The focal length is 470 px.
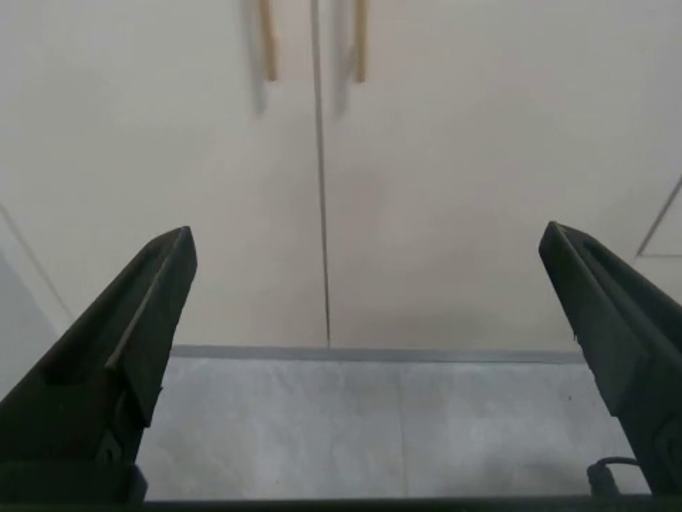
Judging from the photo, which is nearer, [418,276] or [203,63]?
[203,63]

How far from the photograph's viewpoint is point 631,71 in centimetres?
41.2

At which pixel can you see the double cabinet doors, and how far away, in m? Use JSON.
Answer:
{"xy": [317, 157], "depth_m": 0.474}

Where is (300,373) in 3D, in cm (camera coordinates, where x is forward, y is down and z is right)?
(79.3, 20.1, -7.0)

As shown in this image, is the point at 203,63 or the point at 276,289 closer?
the point at 203,63

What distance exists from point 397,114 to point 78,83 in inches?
11.78

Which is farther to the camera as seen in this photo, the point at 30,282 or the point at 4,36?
the point at 30,282

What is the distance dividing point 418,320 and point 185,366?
0.424 meters

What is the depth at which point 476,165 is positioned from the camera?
0.478 metres

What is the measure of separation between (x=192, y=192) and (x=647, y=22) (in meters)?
0.450

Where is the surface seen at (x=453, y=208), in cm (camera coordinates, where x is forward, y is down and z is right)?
(51.5, -5.2, 12.4)

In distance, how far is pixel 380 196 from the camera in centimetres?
50.6

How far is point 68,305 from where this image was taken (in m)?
0.647

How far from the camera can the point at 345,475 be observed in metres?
0.685

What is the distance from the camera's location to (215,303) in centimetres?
63.2

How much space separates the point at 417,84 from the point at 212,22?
184 mm

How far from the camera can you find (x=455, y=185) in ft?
1.624

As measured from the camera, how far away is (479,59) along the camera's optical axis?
40.5 cm
